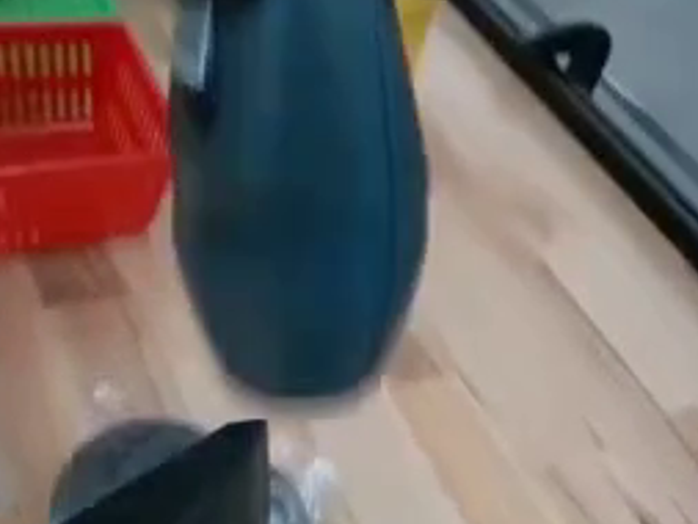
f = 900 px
What is the distance between the camera and the surface at x=646, y=423? 0.427 m
What is the distance between the camera and the surface at x=144, y=318? 0.408 m
What is the distance between the camera and the surface at x=384, y=326? 0.146 m
What is the distance between the camera and the surface at x=420, y=511? 0.364 m
What is the distance between the camera and the surface at x=497, y=428? 0.405 m
